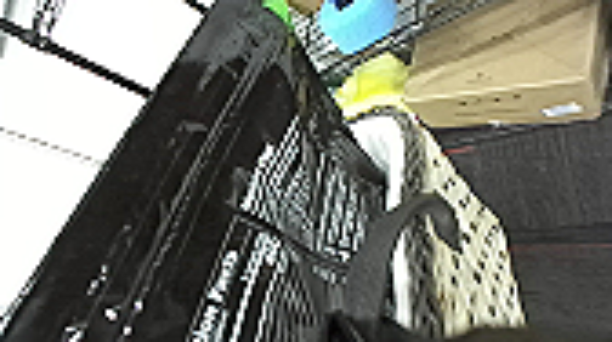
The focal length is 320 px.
how far away is the spot at (570,85) from the brown cardboard box at (511,63)
8.8 cm

Which is nearer to the camera, would you say: the spot at (562,49) or the spot at (482,92)?
the spot at (562,49)

What's the depth to the brown cardboard box at (511,63)?
51.9 cm

